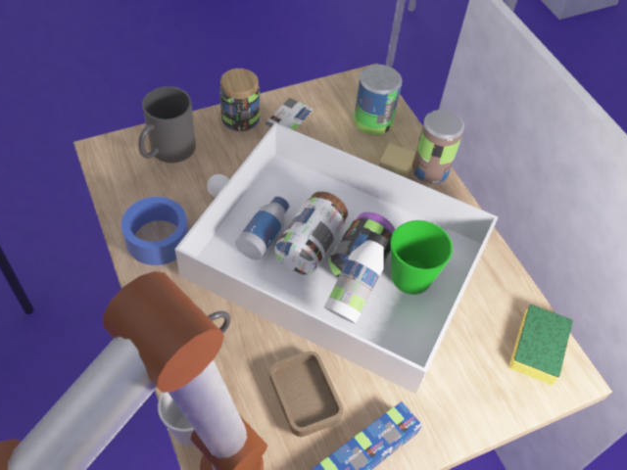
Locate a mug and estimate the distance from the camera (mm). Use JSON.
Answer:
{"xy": [170, 132], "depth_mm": 1164}

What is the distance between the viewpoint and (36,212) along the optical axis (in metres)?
2.282

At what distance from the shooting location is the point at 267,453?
938mm

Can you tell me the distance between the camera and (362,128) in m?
1.282

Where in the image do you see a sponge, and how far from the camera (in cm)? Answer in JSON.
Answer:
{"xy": [541, 345], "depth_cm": 102.2}

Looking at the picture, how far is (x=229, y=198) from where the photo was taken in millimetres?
1133

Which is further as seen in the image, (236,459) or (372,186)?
(372,186)

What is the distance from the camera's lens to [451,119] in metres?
1.153

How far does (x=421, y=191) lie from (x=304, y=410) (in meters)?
0.401

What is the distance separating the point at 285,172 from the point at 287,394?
1.339 ft

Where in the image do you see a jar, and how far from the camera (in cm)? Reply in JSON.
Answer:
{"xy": [312, 233], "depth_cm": 106.1}

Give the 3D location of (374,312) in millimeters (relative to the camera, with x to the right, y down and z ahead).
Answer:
(93, 119, 1070)

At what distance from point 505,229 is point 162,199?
0.778m

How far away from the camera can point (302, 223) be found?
1071mm

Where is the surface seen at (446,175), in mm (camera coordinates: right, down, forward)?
(231, -103, 1220)

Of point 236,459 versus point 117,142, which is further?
point 117,142

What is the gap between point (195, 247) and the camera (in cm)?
108.7

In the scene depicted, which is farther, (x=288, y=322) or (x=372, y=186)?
(x=372, y=186)

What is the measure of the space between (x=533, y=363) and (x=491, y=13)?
2.284 ft

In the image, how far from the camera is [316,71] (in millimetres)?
2755
